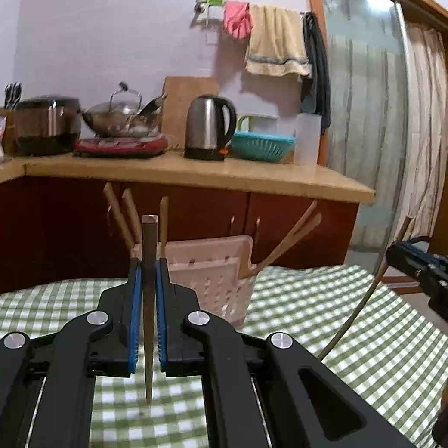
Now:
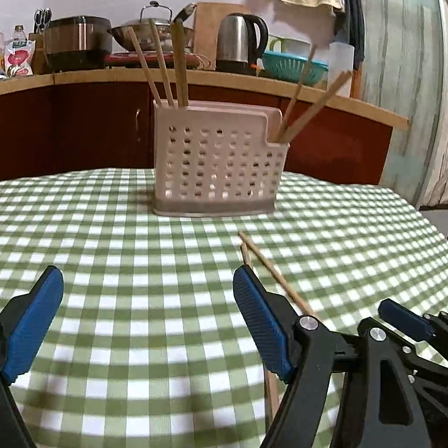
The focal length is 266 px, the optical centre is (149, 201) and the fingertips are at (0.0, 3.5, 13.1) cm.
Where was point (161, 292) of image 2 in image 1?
[155, 442]
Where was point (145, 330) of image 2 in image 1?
out of view
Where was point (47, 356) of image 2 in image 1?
out of view
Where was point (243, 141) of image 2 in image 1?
[216, 284]
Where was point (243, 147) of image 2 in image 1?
[216, 289]
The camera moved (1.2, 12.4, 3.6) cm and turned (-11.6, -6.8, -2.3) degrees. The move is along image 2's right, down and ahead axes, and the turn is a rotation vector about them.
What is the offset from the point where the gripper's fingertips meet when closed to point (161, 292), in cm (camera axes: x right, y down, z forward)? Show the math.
Same point in image 1: (155, 442)
Lens distortion: too large to triangulate
Depth by eye ≈ 24.1 cm
Right of the camera ≈ 1.1 cm
Down from the camera ≈ 8.6 cm
From the fingertips = (right, down, depth) - fingertips = (1.1, 8.6, 24.1) - (0.0, 3.5, 13.1) = (1.1, 5.1, 11.0) cm
Between the fingers? no
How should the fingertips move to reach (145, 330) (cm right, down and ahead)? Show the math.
Same point in image 1: out of view, so can't triangulate
Depth by eye ≈ 20.2 cm
Right of the camera ≈ -0.4 cm
Down from the camera ≈ 10.7 cm
From the fingertips = (right, down, depth) - fingertips = (-0.4, 10.7, 20.2) - (0.0, 3.5, 13.1) = (-0.4, 7.2, 7.1) cm
Between the fingers? no
